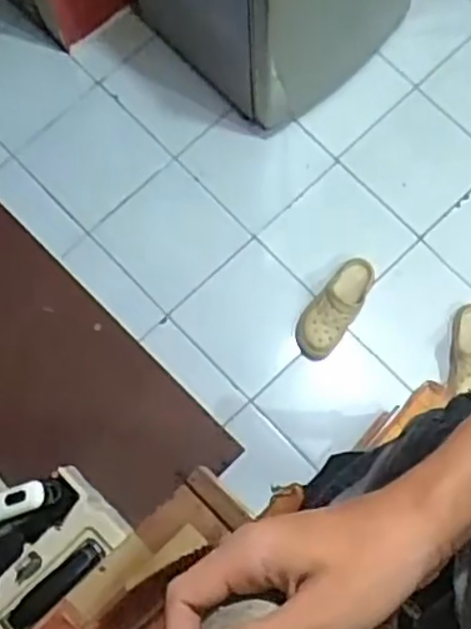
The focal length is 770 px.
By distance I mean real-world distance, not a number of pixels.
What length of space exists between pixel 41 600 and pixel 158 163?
1295mm

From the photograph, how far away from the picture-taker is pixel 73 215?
2.009 meters

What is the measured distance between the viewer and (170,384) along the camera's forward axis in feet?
3.444

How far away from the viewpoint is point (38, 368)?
1.092m

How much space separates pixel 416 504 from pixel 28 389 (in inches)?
33.63

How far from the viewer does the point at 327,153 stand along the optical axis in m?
1.987

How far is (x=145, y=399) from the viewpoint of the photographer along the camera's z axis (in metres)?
1.081

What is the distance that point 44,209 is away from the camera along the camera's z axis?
2014 millimetres

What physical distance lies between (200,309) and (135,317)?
16.9 centimetres

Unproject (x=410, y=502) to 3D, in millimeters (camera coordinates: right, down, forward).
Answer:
(78, 84, 337)

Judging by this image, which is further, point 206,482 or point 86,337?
point 86,337

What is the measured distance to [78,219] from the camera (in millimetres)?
2007

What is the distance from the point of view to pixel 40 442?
3.660ft

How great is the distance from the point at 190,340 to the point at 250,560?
66.88 inches

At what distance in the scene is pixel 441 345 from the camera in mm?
1803

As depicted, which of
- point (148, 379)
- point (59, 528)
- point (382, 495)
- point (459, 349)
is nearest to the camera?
point (382, 495)

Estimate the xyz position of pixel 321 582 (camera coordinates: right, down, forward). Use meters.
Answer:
(0.036, 0.112, 0.315)

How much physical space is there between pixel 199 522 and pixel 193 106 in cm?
144.8

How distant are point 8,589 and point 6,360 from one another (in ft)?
1.031

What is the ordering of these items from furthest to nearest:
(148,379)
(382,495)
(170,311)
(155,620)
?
(170,311) → (148,379) → (155,620) → (382,495)

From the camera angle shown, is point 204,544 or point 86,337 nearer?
point 204,544

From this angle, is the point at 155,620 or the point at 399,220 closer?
the point at 155,620

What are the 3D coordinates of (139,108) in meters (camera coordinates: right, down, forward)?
(-0.250, -0.536, 2.036)
